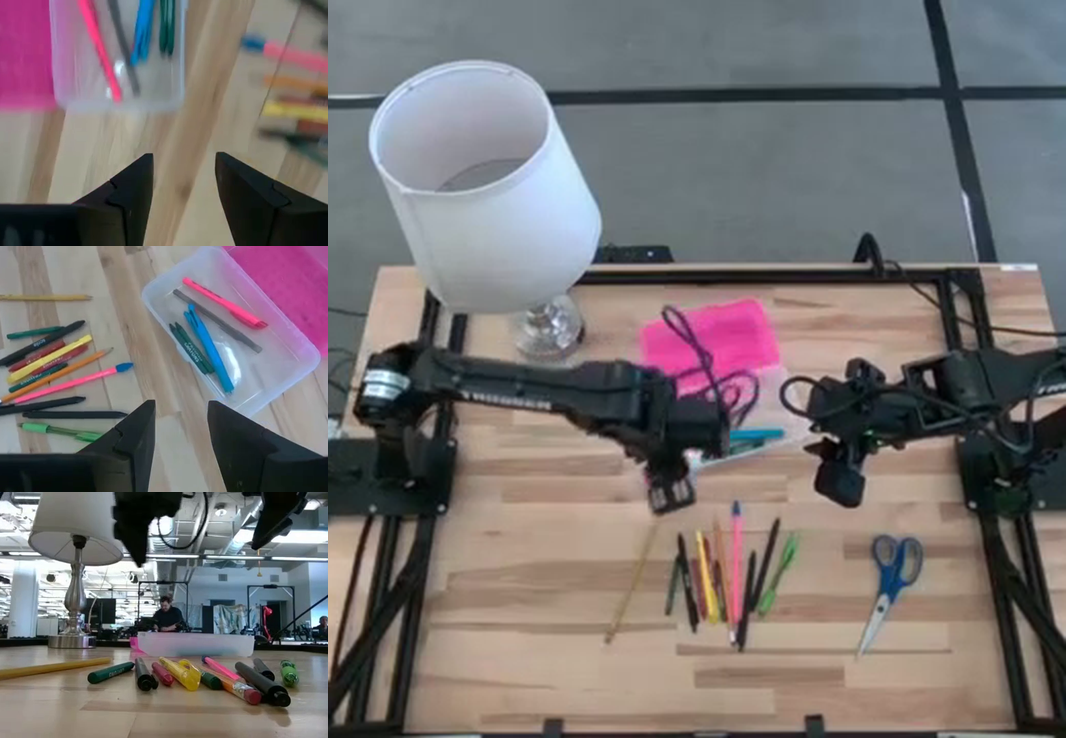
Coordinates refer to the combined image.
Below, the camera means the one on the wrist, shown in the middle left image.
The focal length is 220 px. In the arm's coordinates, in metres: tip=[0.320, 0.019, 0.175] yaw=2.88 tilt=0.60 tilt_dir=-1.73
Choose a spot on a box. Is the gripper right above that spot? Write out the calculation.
Box: at (256, 369)
Going straight down, the gripper lands at: (178, 418)
Error right in the image ≈ 0.107 m
Error up in the image ≈ 0.066 m
Image right, in the arm's axes = (cos(yaw), sin(yaw)) = (cos(2.88), sin(2.88)) = (-0.966, 0.259)
Image up, in the arm's axes = (-sin(yaw), cos(yaw)) = (-0.259, -0.966)
Move = error right × image right + error up × image up = 0.107 × (-0.966, 0.259) + 0.066 × (-0.259, -0.966) = (-0.120, -0.036) m
Goal = tip + move = (0.320, 0.019) + (-0.120, -0.036) = (0.200, -0.017) m
Length of the move = √((-0.120)² + (-0.036)²) = 0.125 m
Lined up (within 0.02 m)? 0.125 ≥ 0.02, so no
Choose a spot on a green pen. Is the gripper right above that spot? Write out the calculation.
Green pen: at (85, 435)
Going straight down, the gripper lands at: (178, 418)
Error right in the image ≈ -0.121 m
Error up in the image ≈ -0.023 m
Image right, in the arm's axes = (cos(yaw), sin(yaw)) = (cos(2.88), sin(2.88)) = (-0.966, 0.259)
Image up, in the arm's axes = (-sin(yaw), cos(yaw)) = (-0.259, -0.966)
Move = error right × image right + error up × image up = -0.121 × (-0.966, 0.259) + (-0.023) × (-0.259, -0.966) = (0.123, -0.009) m
Goal = tip + move = (0.320, 0.019) + (0.123, -0.009) = (0.443, 0.010) m
Length of the move = √(0.123² + (-0.009)²) = 0.123 m
Lined up (within 0.02 m)? 0.123 ≥ 0.02, so no
